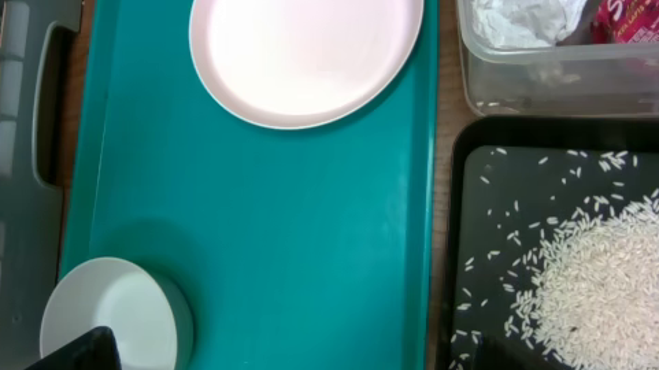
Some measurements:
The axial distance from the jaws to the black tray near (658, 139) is 7.5 inches.
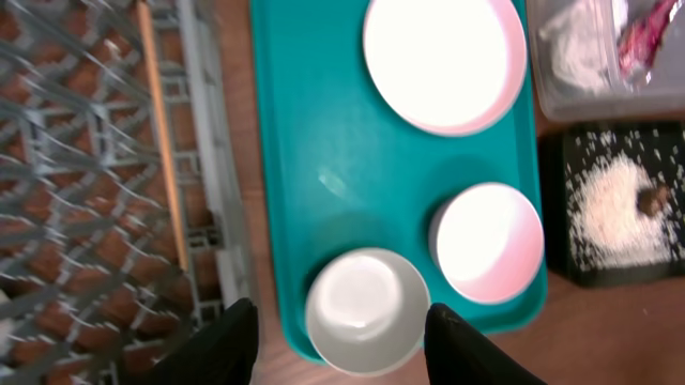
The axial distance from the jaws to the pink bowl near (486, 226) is 10.3 inches.
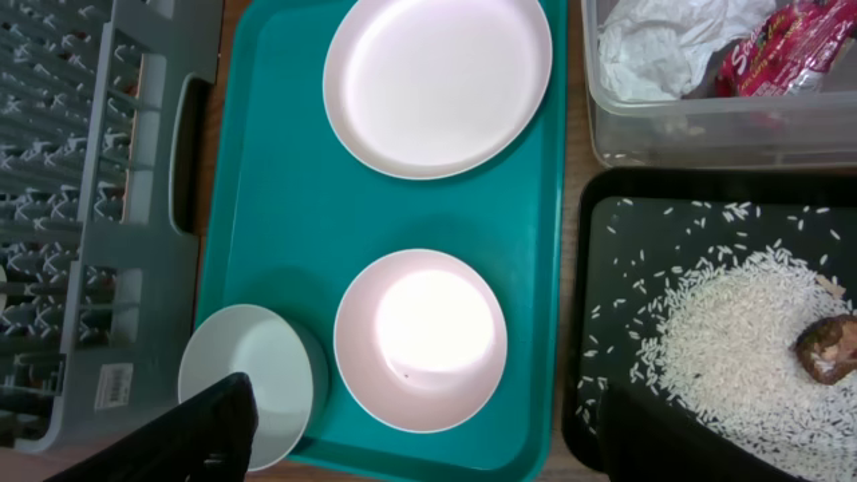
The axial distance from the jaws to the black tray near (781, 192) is 7.5 inches.
